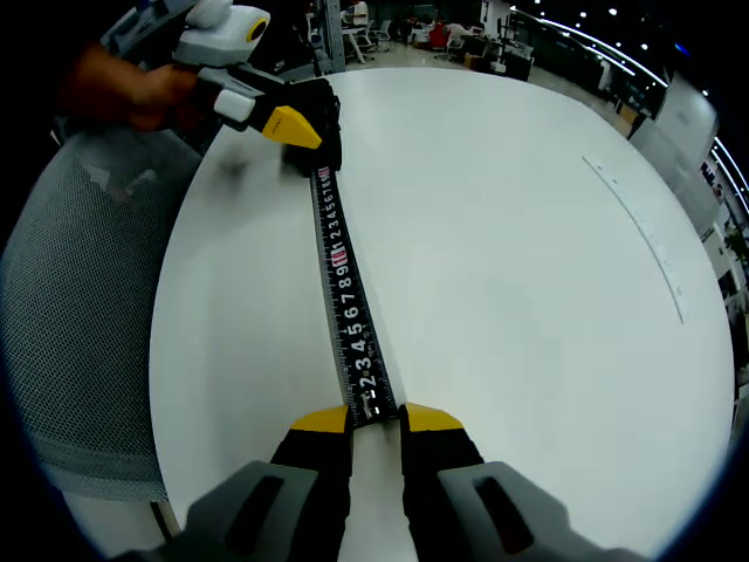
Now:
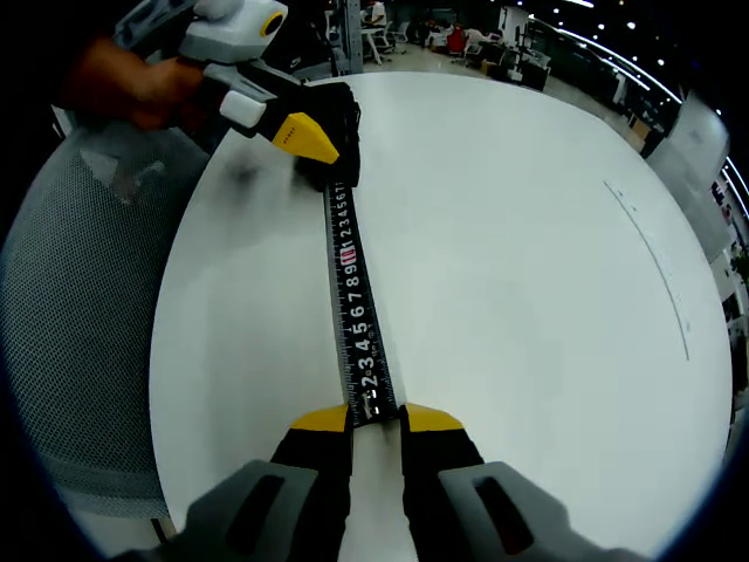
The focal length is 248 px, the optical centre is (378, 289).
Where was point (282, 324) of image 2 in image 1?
[273, 298]
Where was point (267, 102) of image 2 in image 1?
[256, 98]
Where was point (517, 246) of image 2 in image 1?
[496, 219]
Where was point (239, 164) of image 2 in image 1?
[230, 160]
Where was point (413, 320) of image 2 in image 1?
[395, 287]
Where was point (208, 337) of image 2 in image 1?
[204, 316]
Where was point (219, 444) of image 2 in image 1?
[212, 418]
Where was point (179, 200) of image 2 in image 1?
[175, 197]
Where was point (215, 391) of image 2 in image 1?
[210, 366]
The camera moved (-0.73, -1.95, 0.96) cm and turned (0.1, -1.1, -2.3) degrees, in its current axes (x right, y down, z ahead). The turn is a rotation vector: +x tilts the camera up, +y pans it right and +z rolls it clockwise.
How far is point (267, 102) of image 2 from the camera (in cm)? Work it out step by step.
Same point in image 1: (256, 98)
Lens distortion: too large to triangulate
Depth by eye ≈ 12.4 cm
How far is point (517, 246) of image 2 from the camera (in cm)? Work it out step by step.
Same point in image 1: (496, 219)
Lens distortion: too large to triangulate
Depth by eye ≈ 17.6 cm
